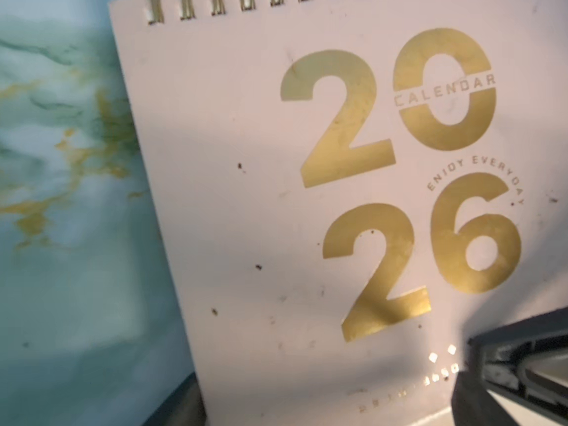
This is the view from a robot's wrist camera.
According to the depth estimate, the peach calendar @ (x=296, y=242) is 10 cm from the camera.
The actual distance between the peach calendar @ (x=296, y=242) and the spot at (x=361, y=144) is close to 3 cm.
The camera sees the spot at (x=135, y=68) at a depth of 9 cm.
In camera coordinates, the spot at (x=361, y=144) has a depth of 10 cm.
